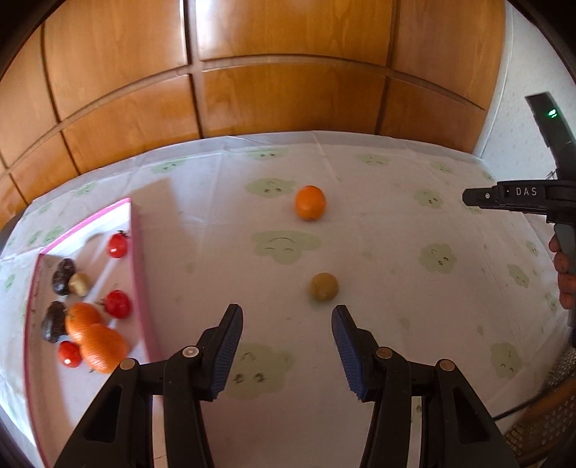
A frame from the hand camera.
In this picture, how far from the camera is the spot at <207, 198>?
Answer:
About 26.4 cm from the camera.
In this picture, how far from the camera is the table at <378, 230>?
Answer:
About 23.8 cm from the camera.
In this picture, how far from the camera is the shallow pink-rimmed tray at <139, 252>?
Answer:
About 19.7 cm from the camera.
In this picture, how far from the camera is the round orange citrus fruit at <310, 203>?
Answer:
About 22.8 cm from the camera.
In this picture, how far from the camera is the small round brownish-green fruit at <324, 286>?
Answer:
About 17.2 cm from the camera.
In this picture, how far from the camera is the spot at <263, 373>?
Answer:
About 14.4 cm from the camera.
